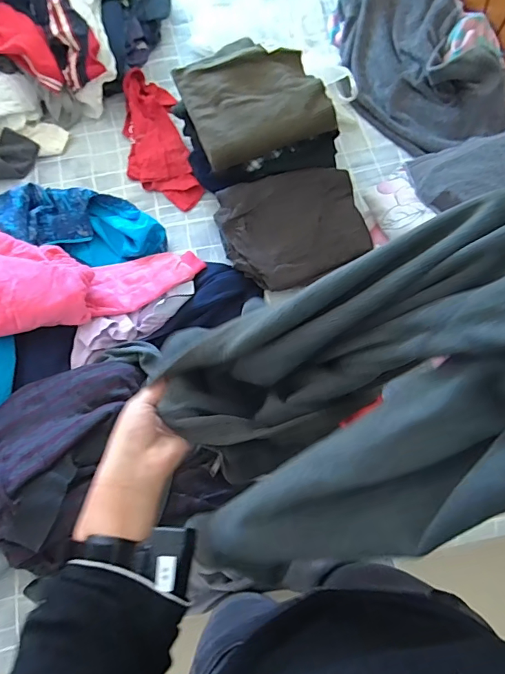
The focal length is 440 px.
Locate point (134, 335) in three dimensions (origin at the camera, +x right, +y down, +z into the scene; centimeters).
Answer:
(-23.2, -0.1, 87.0)

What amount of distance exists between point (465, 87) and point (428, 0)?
30.5 cm

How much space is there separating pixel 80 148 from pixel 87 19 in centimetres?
27.1

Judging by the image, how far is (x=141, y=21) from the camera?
1188mm

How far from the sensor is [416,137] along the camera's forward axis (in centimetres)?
112.8

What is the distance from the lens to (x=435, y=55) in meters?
1.119

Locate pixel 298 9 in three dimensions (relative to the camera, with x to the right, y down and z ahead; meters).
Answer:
(0.135, -0.952, 1.312)

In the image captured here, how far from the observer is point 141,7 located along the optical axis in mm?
1184

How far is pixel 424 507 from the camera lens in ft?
0.956

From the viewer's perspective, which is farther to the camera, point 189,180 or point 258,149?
point 189,180

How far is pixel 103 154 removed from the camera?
44.26 inches

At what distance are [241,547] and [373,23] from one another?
1.381m

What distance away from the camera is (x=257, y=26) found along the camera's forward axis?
1.286m

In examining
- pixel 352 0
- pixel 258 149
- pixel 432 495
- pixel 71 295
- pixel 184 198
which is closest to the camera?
pixel 432 495

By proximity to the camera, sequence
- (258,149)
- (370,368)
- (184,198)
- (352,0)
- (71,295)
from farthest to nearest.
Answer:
(352,0), (184,198), (258,149), (71,295), (370,368)

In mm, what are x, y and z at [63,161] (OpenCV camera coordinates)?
(-461, -427, 1101)

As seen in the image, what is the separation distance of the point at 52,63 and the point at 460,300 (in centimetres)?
114.6

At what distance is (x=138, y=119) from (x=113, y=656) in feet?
3.740

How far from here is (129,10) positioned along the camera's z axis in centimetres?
115.3

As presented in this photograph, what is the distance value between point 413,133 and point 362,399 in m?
1.019

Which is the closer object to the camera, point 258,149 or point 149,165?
point 258,149

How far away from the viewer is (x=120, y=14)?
112.4 centimetres

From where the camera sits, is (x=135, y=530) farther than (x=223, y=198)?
No
